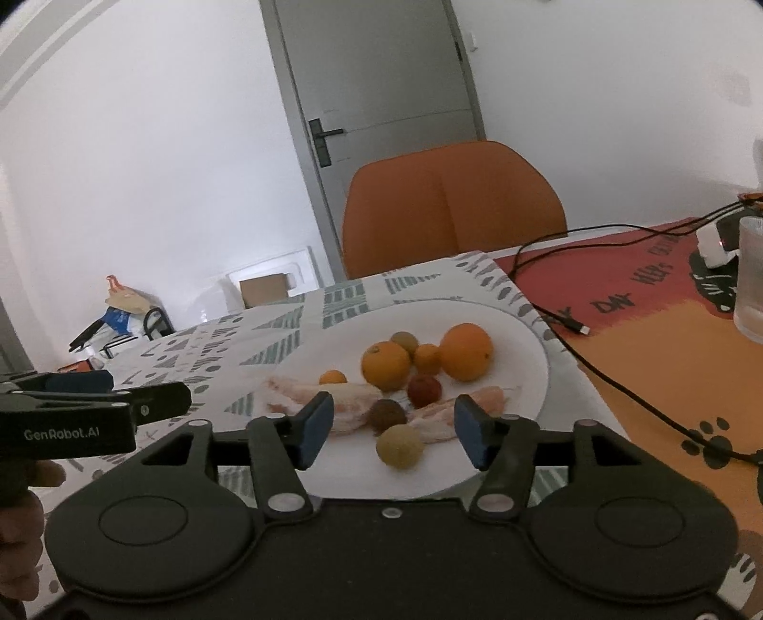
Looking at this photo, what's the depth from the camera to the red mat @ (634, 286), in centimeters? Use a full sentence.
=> In this image, the depth of the red mat @ (634, 286) is roughly 32.8cm.
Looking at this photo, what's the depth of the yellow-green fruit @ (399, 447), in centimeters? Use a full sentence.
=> In this image, the depth of the yellow-green fruit @ (399, 447) is roughly 19.5cm.
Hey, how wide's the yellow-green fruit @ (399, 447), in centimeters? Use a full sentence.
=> The span of the yellow-green fruit @ (399, 447) from edge to edge is 2.7cm.
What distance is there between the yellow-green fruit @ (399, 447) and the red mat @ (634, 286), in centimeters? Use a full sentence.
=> The distance separating the yellow-green fruit @ (399, 447) and the red mat @ (634, 286) is roughly 31.5cm.
